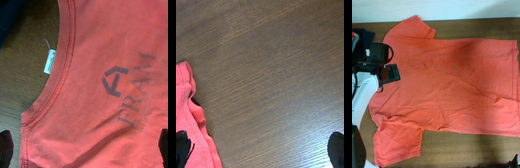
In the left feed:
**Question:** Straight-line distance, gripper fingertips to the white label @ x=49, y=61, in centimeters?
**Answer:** About 13.5 cm from the white label @ x=49, y=61.

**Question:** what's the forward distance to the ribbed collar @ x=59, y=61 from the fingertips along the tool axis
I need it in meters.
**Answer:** 0.123 m ahead.

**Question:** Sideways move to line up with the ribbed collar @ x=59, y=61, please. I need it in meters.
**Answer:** Should be 0.035 m to the left.

